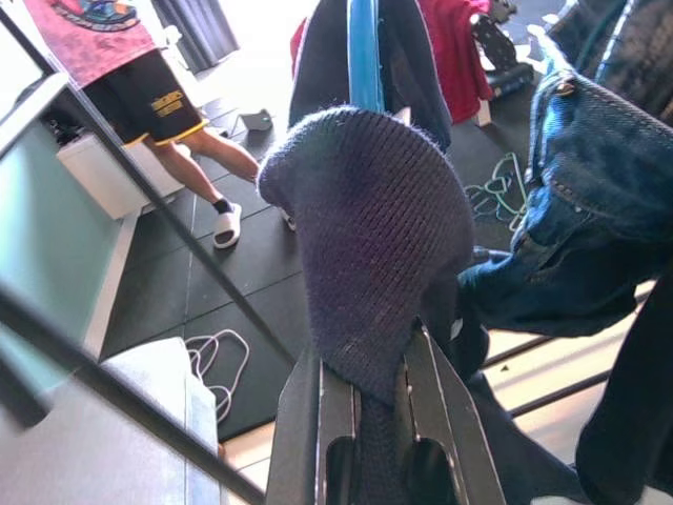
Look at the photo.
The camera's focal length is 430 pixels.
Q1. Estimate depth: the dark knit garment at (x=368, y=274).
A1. 7.8 centimeters.

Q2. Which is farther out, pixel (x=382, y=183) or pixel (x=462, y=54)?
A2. Pixel (x=462, y=54).

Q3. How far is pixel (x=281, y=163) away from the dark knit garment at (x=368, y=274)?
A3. 2.8 centimeters.

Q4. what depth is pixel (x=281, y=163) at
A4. 8.5 centimeters.

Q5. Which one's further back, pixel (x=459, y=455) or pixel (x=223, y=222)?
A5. Pixel (x=223, y=222).

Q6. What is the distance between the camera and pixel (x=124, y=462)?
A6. 65.0 centimeters.

